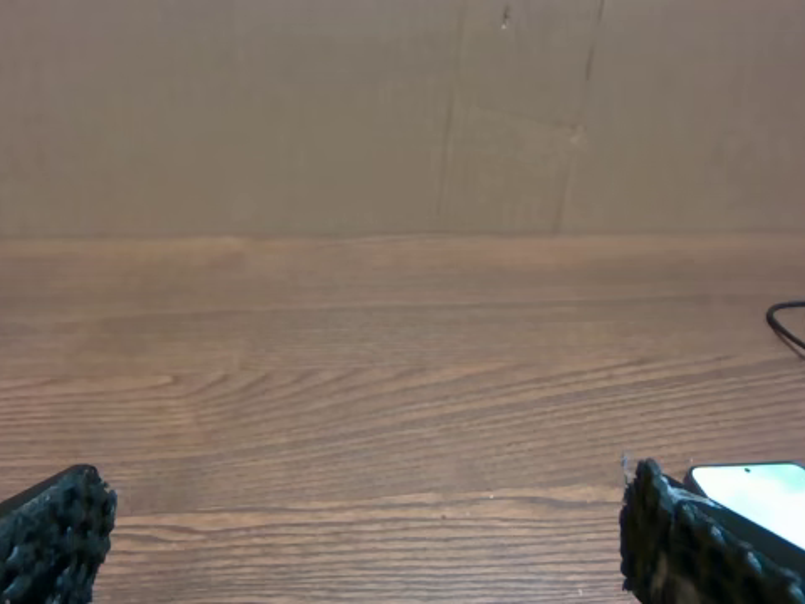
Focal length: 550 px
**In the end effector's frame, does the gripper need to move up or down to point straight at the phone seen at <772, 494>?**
down

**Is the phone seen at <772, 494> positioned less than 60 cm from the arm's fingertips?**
yep

